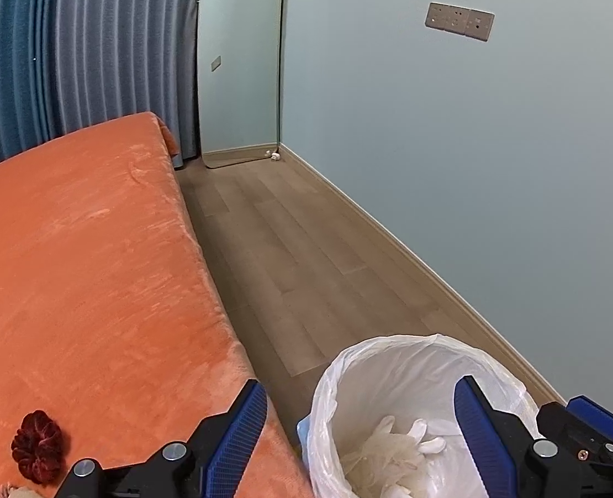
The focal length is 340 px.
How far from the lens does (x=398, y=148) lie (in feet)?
3.849

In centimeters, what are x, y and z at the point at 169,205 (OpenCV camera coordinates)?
(-27.6, -9.1, 64.5)

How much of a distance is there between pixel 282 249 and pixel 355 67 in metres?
0.809

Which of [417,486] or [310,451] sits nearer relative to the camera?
[310,451]

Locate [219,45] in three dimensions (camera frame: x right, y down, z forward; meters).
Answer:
(-0.526, -1.151, 1.631)

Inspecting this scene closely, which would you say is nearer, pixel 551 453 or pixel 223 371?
pixel 551 453

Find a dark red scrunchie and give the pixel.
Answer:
(37, 447)

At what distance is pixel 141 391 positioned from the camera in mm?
320

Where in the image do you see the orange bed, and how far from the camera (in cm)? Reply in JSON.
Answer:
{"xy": [70, 274], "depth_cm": 46.3}

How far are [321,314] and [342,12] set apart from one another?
1.268 meters

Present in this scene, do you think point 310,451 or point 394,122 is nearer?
point 310,451

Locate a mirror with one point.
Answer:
(239, 48)

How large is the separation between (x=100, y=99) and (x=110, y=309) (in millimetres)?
1617

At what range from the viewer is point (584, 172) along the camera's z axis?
596 mm

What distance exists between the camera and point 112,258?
495 millimetres

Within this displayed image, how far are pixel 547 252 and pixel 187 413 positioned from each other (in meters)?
0.889

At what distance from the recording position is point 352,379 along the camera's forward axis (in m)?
0.343

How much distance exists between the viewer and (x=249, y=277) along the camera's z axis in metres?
1.187

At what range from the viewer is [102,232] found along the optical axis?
1.810 ft

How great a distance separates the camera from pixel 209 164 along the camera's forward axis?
1.909m

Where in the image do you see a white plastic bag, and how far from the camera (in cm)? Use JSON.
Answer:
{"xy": [358, 375], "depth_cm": 34.9}
